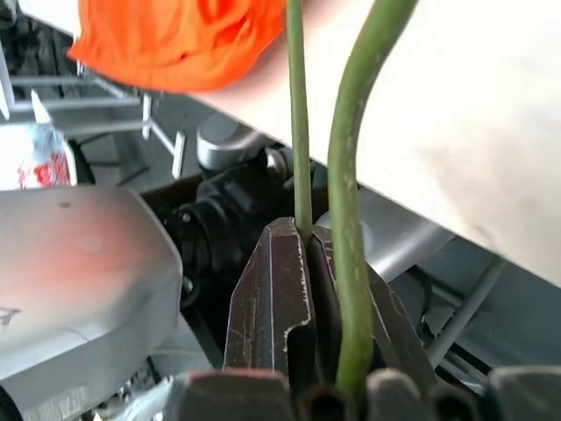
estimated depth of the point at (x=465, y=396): 0.049m
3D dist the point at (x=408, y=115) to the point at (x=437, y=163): 0.025m
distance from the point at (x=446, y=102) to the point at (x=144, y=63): 0.244m
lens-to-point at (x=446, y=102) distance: 0.138m
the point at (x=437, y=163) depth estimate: 0.147m
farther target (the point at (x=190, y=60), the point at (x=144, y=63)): the point at (x=144, y=63)
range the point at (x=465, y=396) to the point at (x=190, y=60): 0.226m
